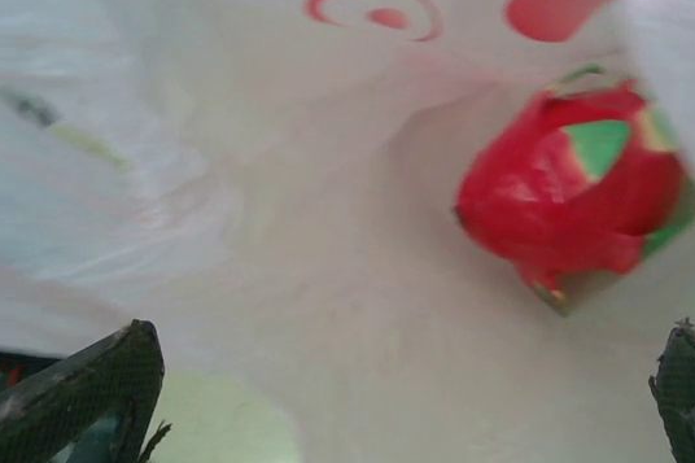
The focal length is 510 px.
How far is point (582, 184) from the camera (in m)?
0.225
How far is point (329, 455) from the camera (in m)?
0.280
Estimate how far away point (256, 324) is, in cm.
33.8
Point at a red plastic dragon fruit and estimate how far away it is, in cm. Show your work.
Position in the image: (572, 192)
Endpoints: (516, 118), (640, 261)
Apparent size = √((640 − 516)² + (261 − 118)²) = 189 px
Actual size ≈ 9.1 cm
Distance from the camera = focal length × actual size ÷ apparent size = 510 × 9.1 ÷ 189 = 24.6 cm
